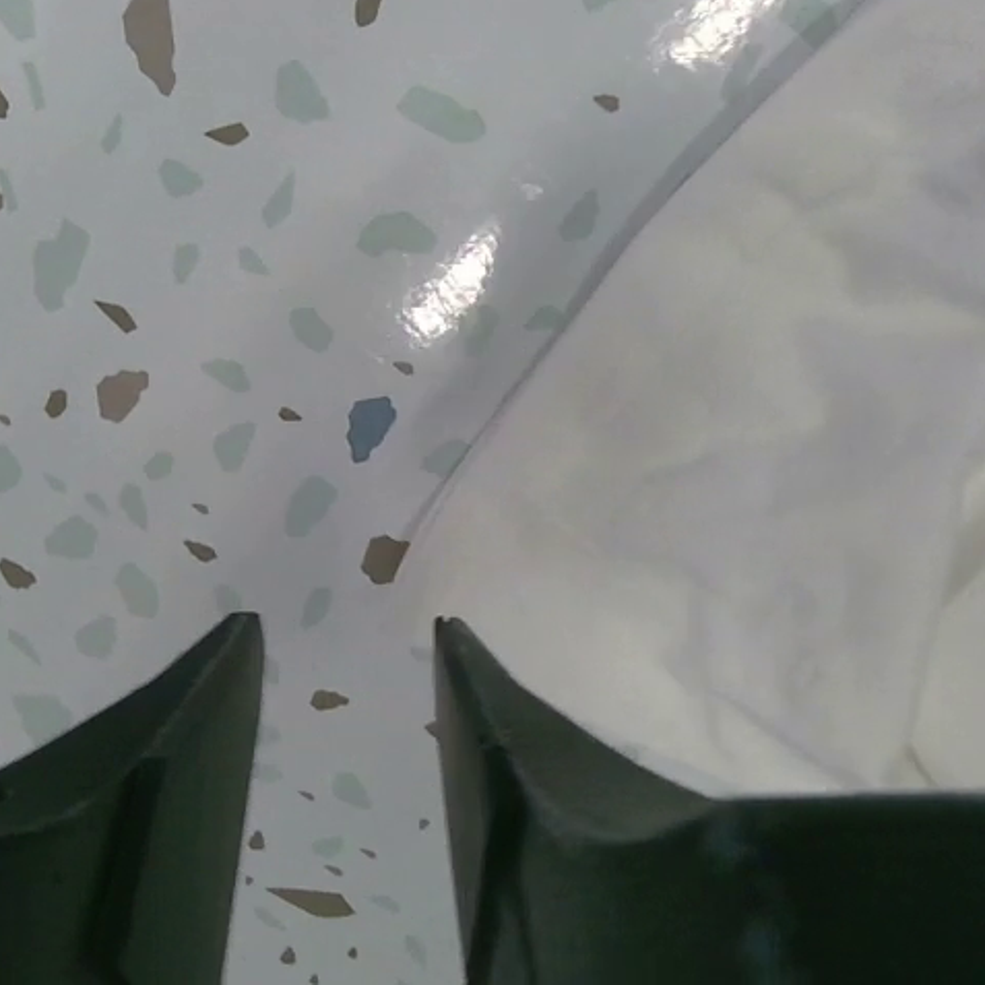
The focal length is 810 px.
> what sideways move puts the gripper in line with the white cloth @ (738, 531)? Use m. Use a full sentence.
The side offset from the fingertips to the white cloth @ (738, 531) works out to 0.091 m right.
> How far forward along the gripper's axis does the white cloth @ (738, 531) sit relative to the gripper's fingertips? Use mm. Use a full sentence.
Moving straight along its axis, the tool tip reaches the level of the white cloth @ (738, 531) after 39 mm.
